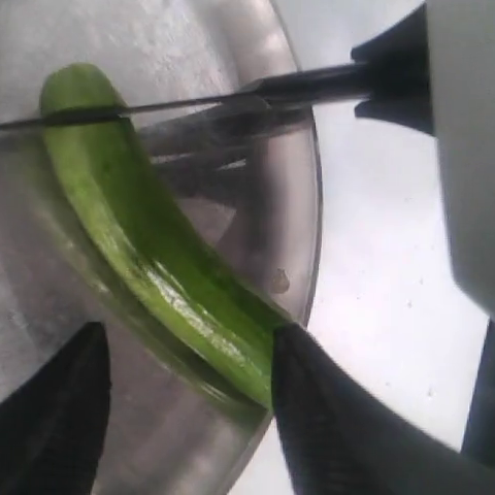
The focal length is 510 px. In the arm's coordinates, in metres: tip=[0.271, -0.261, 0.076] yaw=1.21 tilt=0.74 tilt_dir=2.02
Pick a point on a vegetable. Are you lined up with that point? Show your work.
Vegetable: at (131, 217)
Where the gripper would land if lowered vertically: (105, 344)
Gap right in the picture ≈ -0.007 m, after correcting for the viewing angle (in raw pixels, the point is right of the landing spot)
Gap up in the picture ≈ 0.036 m
Picture right, in the arm's axes = (cos(yaw), sin(yaw)) = (cos(1.21), sin(1.21)) = (0.353, 0.936)
Picture up, in the arm's axes = (-sin(yaw), cos(yaw)) = (-0.936, 0.353)
Move = gap right * picture right + gap up * picture up = -0.007 * (0.353, 0.936) + 0.036 * (-0.936, 0.353) = (-0.036, 0.006) m
Goal = tip + move = (0.271, -0.261) + (-0.036, 0.006) = (0.235, -0.255) m
Length of the move = sqrt((-0.036)^2 + 0.006^2) = 0.036 m
Lined up (within 0.02 m)? 0.036 >= 0.02, so no
